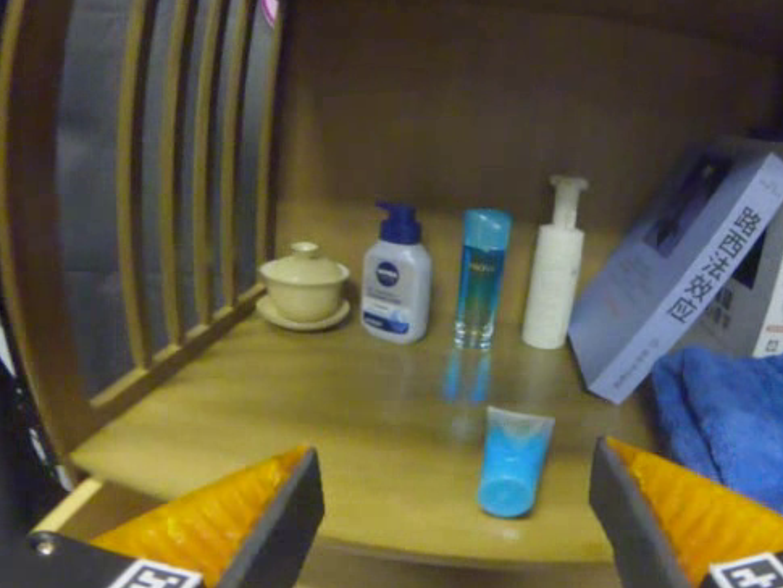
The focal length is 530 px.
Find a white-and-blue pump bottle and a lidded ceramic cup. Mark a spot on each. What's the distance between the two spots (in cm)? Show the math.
White-and-blue pump bottle: pixel (396, 277), depth ~ 45.6 cm
Lidded ceramic cup: pixel (305, 285), depth ~ 45.0 cm
Difference in the image plane ~ 8.1 cm
Depth difference = 45.6 - 45.0 = 0.6 cm
Distance = sqrt(difference in the image plane**2 + depth difference**2) = sqrt(8.1**2 + 0.6**2) = 8.1 cm
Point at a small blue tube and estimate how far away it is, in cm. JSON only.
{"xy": [514, 464], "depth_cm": 25.5}
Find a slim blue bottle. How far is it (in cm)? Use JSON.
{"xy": [480, 280], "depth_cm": 46.9}
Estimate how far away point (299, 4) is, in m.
0.48
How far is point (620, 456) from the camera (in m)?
0.14
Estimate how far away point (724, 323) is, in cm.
43.1
